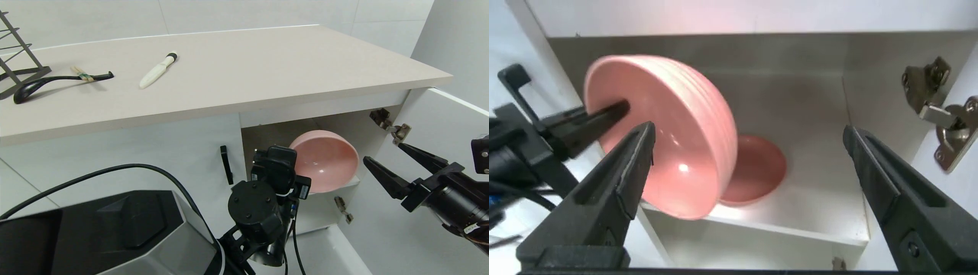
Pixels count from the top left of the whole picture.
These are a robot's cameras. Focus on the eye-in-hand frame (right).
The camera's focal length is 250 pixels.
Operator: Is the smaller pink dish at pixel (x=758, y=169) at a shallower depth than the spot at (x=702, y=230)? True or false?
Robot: true
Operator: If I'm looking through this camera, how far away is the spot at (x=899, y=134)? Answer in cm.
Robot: Around 30.6 centimetres.
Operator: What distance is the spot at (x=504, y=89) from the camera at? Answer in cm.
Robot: The spot at (x=504, y=89) sits about 29.5 centimetres away.
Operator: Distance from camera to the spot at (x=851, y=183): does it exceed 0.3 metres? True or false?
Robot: true
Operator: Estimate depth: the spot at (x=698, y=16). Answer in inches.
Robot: The depth is 7.8 inches.
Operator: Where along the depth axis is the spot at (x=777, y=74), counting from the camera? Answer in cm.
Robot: I'd say 78.9 centimetres.
